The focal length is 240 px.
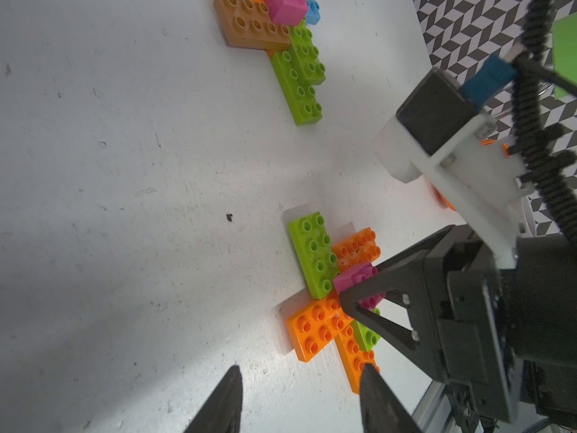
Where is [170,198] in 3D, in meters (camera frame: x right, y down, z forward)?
(-0.077, -0.010, 0.160)

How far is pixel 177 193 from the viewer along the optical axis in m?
0.163

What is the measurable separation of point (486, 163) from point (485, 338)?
7.3cm

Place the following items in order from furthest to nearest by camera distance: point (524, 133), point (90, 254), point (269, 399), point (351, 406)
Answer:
point (351, 406), point (269, 399), point (90, 254), point (524, 133)

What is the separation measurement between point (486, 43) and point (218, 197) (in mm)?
678

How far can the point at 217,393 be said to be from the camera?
2.78 inches

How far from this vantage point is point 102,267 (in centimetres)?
13.0

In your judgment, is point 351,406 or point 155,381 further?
point 351,406

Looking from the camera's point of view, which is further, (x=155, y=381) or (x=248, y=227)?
(x=248, y=227)

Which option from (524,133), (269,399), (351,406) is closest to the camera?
(524,133)

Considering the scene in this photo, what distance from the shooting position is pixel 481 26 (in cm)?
53.9

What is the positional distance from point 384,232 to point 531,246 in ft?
0.619

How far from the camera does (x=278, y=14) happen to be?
0.223 m

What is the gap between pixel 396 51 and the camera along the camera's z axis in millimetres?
438

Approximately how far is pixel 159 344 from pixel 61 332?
45 millimetres

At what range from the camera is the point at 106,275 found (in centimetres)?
13.0

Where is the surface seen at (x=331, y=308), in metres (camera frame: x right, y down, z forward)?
(0.035, 0.071, 0.192)

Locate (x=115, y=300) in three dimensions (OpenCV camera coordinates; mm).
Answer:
(-94, 44, 130)

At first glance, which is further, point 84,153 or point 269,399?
point 269,399

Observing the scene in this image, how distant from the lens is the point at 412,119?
0.124 m

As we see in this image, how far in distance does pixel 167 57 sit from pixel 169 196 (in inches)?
3.78

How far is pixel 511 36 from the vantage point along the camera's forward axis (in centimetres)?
51.1

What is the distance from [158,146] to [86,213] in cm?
5.7
